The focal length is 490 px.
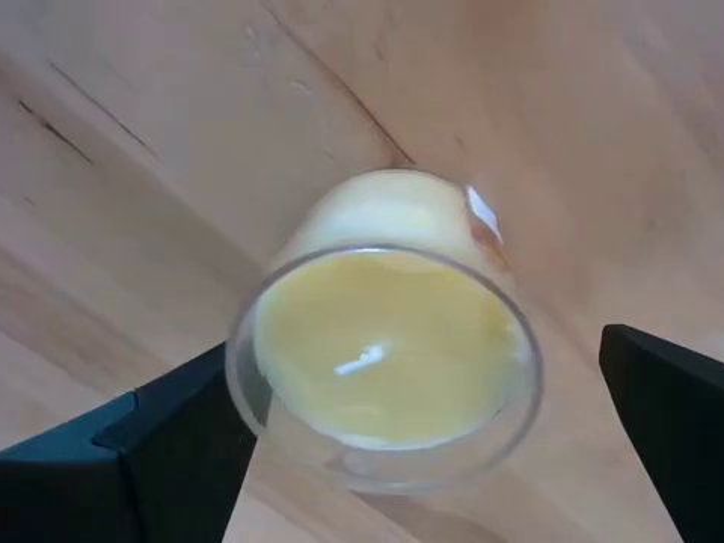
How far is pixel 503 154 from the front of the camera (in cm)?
10.6

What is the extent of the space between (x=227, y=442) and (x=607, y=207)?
0.093 metres

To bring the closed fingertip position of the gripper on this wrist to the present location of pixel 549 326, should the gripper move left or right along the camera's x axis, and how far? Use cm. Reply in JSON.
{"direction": "right", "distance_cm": 3.0}

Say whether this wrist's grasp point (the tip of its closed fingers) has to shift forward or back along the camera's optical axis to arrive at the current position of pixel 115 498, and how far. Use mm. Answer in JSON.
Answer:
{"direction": "back", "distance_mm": 50}

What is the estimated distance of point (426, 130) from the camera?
0.348 ft

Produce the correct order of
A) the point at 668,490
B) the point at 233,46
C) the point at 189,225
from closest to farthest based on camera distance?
the point at 668,490
the point at 233,46
the point at 189,225

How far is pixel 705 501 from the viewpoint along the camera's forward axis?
74 mm

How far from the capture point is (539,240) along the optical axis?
11.4cm

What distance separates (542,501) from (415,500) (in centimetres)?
4.2

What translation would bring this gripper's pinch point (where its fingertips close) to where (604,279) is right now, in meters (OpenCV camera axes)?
(0.041, -0.016, 0.009)

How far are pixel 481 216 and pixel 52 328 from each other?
0.126m

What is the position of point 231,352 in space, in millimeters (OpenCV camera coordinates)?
(-23, 15, 92)

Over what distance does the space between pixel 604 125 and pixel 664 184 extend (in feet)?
0.066

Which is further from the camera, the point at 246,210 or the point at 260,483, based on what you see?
the point at 260,483

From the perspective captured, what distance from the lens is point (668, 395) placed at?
0.269 ft

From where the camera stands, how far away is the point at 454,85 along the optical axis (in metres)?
0.101

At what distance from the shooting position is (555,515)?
0.527 feet

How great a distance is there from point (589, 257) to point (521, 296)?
19 mm

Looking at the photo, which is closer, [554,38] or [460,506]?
[554,38]

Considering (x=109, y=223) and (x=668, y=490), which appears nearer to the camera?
(x=668, y=490)

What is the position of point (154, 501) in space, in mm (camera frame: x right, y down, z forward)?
(-27, 30, 65)

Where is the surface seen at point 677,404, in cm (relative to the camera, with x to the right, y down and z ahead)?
(5.4, 2.3, 7.9)

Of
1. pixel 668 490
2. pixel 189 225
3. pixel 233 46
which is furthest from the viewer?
pixel 189 225

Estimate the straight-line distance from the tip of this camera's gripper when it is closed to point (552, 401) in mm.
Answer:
50

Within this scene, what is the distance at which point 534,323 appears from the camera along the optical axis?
12.6 cm

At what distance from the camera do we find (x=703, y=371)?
3.03 inches

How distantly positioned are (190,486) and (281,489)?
10.5 centimetres
